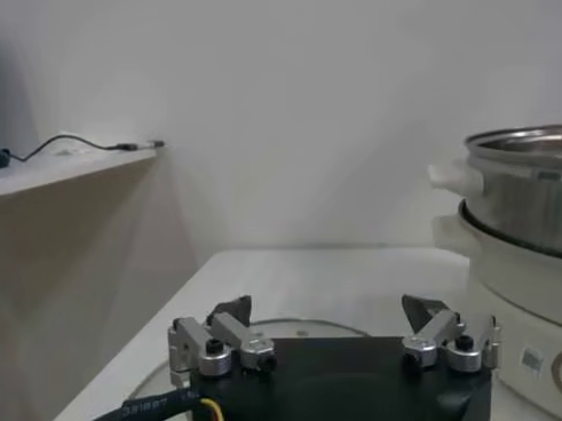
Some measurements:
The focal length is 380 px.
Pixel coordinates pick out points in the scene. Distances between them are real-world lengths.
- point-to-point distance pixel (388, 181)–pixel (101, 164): 0.47 metres.
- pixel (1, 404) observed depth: 0.99 metres.
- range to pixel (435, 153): 0.62 metres.
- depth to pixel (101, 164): 0.58 metres.
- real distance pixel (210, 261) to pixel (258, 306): 0.20 metres.
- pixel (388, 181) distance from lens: 0.65 metres.
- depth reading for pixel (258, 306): 0.52 metres.
